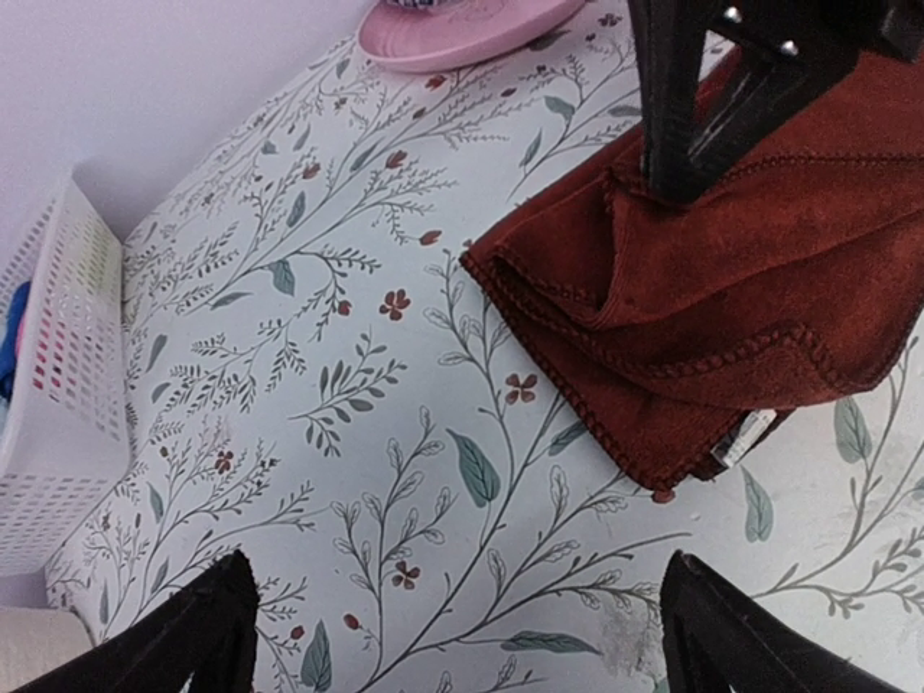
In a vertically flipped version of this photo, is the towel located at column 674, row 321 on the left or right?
right
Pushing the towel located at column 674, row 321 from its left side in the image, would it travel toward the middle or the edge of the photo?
the edge
